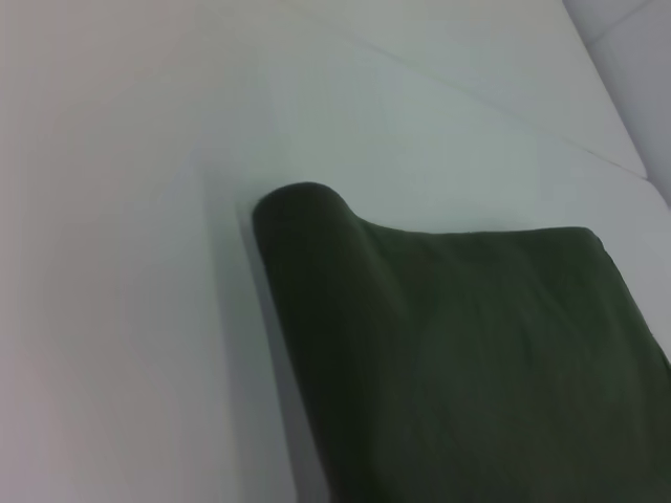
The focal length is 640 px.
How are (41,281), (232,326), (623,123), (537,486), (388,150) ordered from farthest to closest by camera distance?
(623,123), (388,150), (537,486), (232,326), (41,281)

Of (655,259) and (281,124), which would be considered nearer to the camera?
(281,124)

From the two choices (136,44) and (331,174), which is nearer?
(136,44)

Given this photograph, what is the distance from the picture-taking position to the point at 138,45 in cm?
24.3

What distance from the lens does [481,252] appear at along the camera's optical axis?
1.069 ft

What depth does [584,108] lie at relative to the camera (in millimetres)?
658

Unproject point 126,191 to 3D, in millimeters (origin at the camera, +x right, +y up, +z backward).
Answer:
(-65, 21, -206)

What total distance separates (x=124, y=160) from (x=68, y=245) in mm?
41

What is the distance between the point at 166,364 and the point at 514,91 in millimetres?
426

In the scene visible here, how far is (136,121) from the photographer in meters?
0.224

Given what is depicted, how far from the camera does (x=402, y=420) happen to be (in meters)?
0.229

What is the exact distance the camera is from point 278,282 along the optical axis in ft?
0.755

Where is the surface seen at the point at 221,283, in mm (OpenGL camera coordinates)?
(-36, -10, -215)

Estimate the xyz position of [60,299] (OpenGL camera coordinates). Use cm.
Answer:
(-7.2, -1.2, -17.4)

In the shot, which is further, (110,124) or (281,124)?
(281,124)

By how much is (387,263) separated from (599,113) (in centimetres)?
51.5

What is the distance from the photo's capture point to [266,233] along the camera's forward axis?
23.5cm

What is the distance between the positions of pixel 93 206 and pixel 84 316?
3.7cm

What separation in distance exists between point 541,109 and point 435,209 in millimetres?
269

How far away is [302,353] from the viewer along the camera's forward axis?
0.737ft

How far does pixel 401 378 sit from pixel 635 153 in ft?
1.964

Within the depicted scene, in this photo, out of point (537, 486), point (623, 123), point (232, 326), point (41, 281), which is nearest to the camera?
point (41, 281)

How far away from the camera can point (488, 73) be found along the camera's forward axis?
0.502 meters
